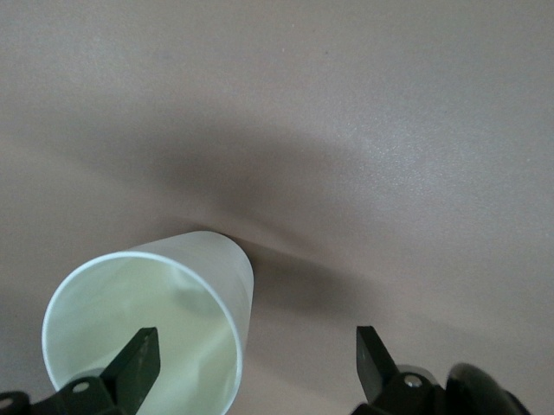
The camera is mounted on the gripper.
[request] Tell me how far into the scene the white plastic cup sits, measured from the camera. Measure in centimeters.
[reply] ~19.8 cm.
